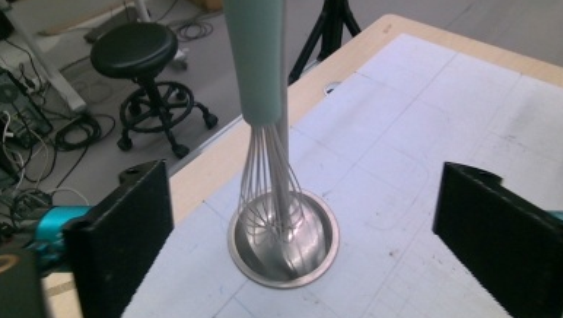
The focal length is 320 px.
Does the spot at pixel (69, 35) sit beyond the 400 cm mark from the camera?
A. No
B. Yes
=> A
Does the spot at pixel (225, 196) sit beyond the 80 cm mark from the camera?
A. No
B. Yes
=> A
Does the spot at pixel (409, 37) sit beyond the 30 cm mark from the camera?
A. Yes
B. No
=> A
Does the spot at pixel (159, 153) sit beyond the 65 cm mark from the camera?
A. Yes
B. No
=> A
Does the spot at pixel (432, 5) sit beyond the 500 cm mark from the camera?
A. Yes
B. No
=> B
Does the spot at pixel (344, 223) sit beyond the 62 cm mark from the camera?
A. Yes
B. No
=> B
